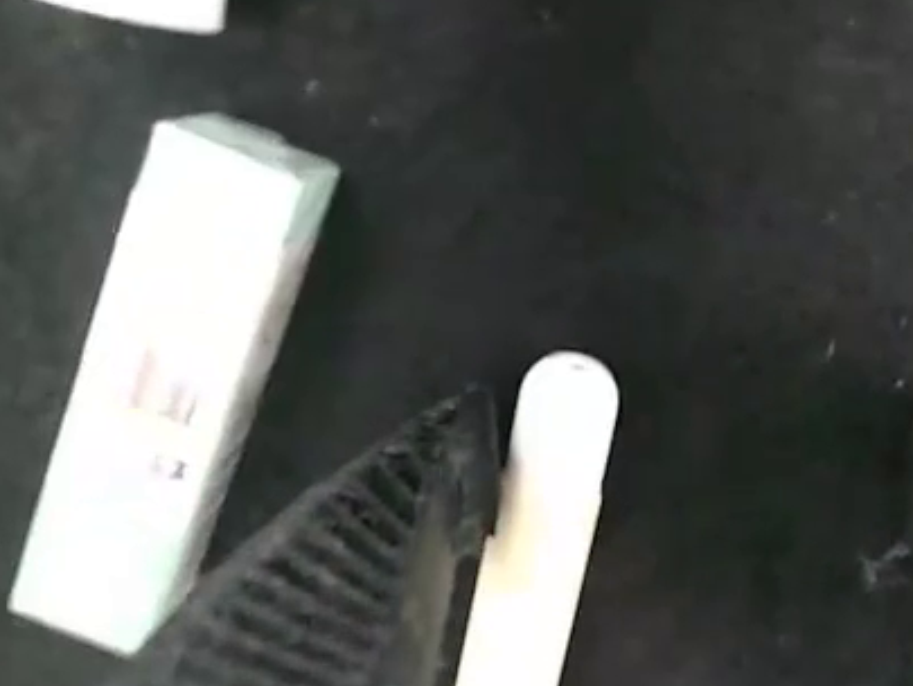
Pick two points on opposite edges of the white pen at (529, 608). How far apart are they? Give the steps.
True size ~ 1.3 cm
Endpoints: (474, 594), (572, 620)
Size in pixels = sqrt((572 - 474)**2 + (620 - 594)**2) = 101 px
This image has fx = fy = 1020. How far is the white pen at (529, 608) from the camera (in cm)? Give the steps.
Depth = focal length * true size / size in pixels = 1020 * 1.3 / 101 = 13.1 cm
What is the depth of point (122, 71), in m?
0.12
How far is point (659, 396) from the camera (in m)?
0.12
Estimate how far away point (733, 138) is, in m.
0.12
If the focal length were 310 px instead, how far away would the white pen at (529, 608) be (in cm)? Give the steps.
Depth = focal length * true size / size in pixels = 310 * 1.3 / 101 = 4.0 cm
